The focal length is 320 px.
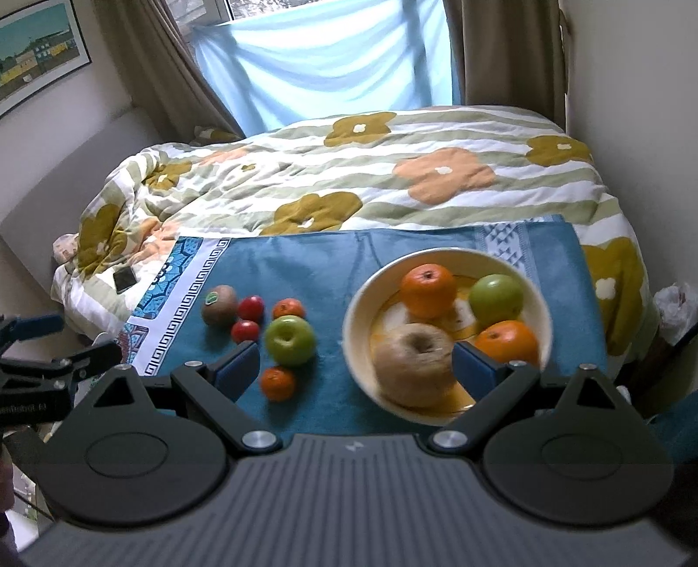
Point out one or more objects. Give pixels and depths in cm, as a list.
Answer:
- cream bowl (358, 318): 32.7 cm
- brown pear (412, 362): 23.4 cm
- dark phone (124, 279): 86.4 cm
- kiwi (219, 304): 37.5 cm
- green apple (497, 298): 27.6 cm

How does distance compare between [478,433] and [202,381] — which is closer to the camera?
[478,433]

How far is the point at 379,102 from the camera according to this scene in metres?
1.484

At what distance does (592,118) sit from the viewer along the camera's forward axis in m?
0.878

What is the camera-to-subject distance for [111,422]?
0.167 ft

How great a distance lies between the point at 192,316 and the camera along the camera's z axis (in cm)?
41.9

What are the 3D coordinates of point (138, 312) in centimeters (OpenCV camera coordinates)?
(-35.1, 7.3, 44.7)

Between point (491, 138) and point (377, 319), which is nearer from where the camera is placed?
point (377, 319)

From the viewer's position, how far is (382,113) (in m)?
1.196

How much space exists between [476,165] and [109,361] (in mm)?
929

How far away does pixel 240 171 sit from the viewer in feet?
3.718

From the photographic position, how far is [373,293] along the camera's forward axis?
13.69 inches

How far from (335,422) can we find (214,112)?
1766mm

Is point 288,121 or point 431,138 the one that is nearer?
point 431,138

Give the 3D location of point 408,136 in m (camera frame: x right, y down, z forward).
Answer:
(0.192, -0.452, 1.046)

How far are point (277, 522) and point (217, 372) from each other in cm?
6.7

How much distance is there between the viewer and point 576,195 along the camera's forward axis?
645 mm

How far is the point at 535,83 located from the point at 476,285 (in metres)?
1.339
